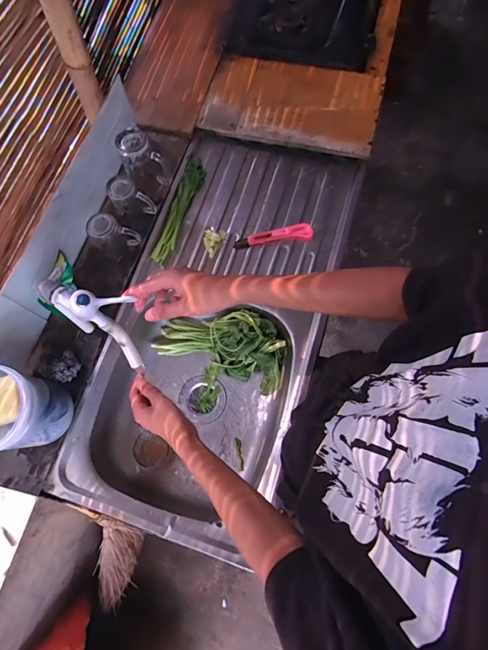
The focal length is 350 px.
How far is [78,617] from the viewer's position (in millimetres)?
1090

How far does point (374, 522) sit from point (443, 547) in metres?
0.104

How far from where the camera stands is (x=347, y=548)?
333 mm

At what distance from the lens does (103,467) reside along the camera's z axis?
74.1 cm

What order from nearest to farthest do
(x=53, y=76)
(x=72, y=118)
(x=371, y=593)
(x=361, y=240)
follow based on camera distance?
(x=371, y=593) → (x=53, y=76) → (x=72, y=118) → (x=361, y=240)

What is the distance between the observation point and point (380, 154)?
1.868m

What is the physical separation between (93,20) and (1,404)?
882 mm

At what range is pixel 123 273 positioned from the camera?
2.519 feet

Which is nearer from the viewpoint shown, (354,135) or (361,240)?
(354,135)

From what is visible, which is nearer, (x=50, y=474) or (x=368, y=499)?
(x=368, y=499)

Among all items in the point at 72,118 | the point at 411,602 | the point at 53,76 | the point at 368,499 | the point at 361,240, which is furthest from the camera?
the point at 361,240

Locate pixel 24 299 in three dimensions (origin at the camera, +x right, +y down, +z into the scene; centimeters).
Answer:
(-41.8, -4.8, 67.1)

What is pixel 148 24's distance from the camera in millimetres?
980

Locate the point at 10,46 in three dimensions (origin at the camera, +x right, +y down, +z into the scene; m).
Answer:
(-0.427, -0.509, 0.644)

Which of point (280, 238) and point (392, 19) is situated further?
point (392, 19)

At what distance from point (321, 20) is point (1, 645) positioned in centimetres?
167.9

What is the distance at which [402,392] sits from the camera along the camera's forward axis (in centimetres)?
37.6

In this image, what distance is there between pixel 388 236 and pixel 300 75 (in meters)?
1.008

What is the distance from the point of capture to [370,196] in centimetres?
176.0

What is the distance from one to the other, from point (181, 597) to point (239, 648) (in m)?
0.272

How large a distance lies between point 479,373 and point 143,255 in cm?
67.5

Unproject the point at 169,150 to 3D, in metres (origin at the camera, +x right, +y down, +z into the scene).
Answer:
(-0.180, -0.422, 0.855)

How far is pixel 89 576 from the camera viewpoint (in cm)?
115.1
